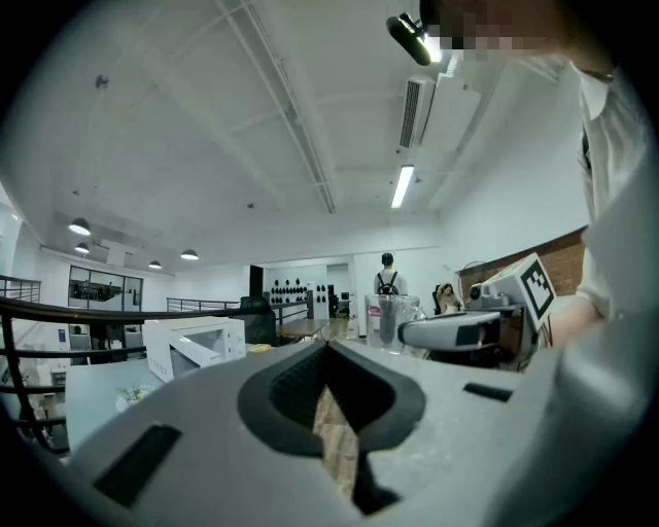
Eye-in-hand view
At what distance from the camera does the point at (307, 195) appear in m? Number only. 3.57
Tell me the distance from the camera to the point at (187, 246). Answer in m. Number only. 4.67
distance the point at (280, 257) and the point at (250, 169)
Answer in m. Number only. 2.35
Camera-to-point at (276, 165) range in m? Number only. 2.57
